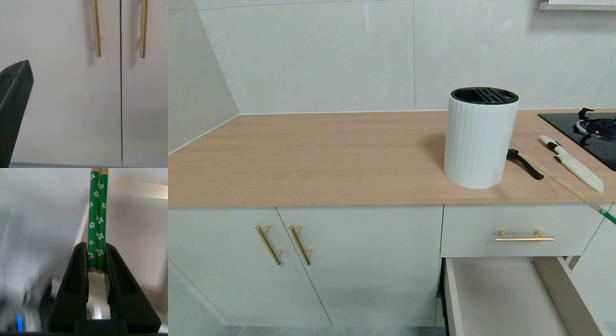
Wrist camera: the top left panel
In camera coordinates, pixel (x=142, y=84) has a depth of 57 cm.
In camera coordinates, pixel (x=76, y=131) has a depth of 72 cm.
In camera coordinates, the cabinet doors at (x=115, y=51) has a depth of 52 cm.
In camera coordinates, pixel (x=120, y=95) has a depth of 60 cm.
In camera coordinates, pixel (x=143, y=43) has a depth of 47 cm.
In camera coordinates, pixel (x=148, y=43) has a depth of 50 cm.
